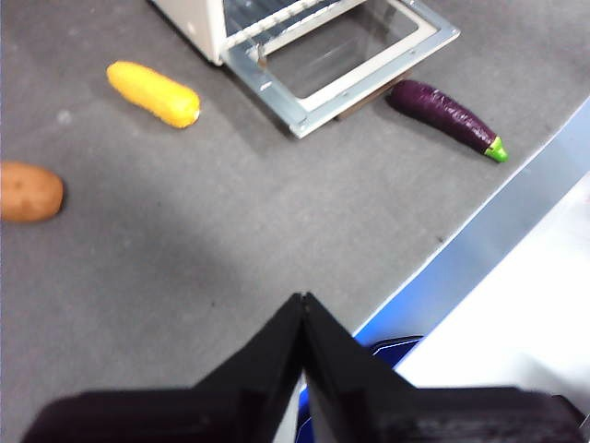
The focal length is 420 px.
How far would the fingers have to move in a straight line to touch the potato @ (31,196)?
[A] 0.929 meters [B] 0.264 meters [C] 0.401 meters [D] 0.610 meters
C
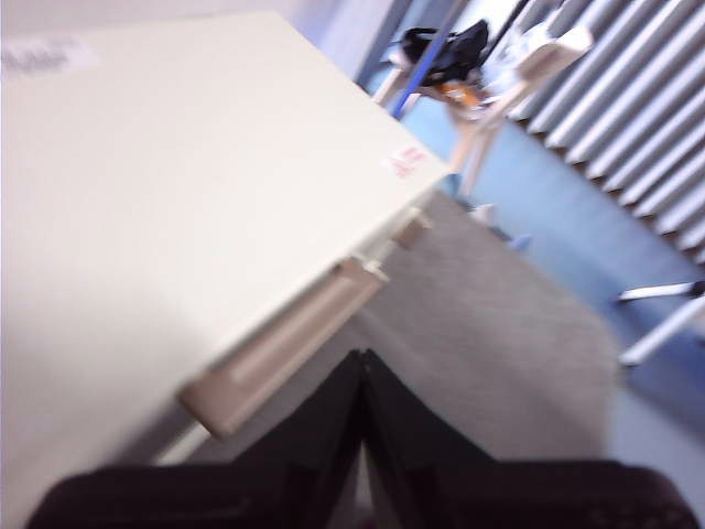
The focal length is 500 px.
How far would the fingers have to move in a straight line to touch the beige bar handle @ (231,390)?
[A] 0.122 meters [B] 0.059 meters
A
